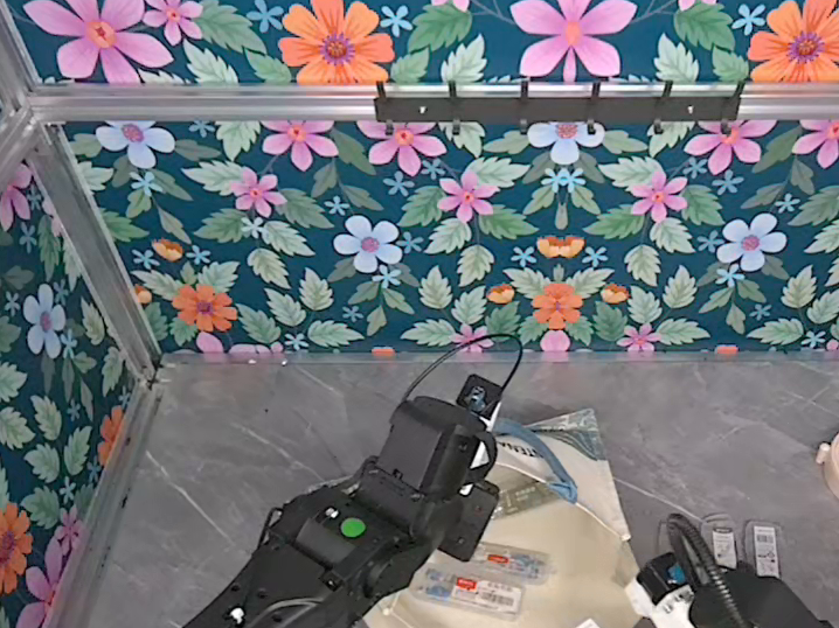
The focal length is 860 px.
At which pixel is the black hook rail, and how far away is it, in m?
(521, 111), 0.935 m
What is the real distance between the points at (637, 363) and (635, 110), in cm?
39.8
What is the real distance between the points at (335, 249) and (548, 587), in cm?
52.2
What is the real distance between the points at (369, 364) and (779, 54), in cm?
67.1
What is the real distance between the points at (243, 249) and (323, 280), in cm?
10.9
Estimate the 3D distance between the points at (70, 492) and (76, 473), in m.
0.027
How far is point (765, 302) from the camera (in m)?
1.204
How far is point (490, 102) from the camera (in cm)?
93.2
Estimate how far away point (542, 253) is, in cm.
113.9
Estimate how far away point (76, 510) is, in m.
1.109
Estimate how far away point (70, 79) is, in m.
0.943
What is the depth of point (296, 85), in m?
0.942
